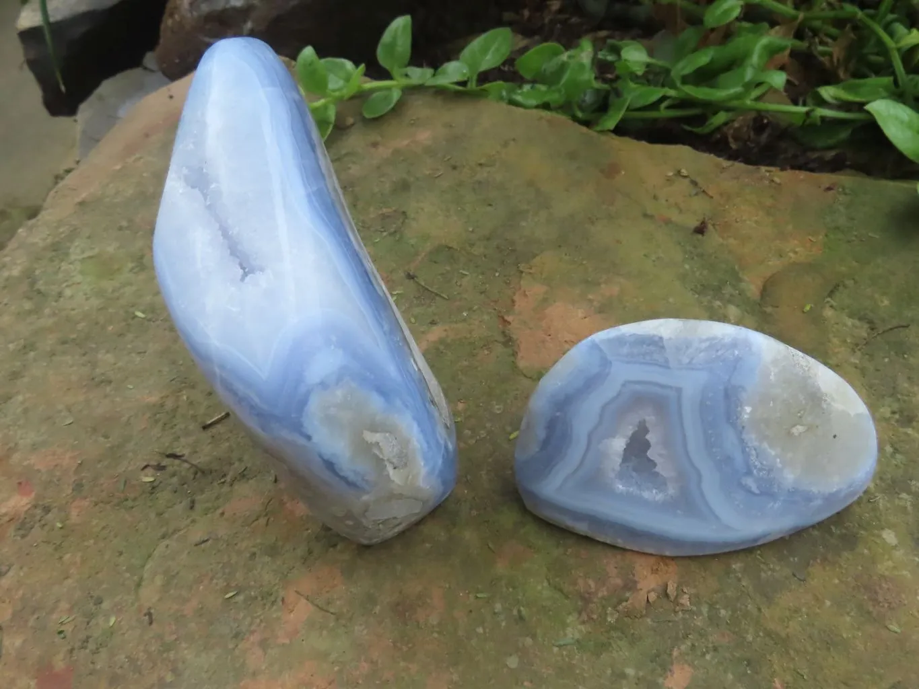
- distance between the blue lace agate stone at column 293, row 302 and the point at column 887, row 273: 7.9 inches
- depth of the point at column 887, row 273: 14.9 inches
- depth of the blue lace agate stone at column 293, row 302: 10.6 inches
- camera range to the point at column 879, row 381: 14.1 inches
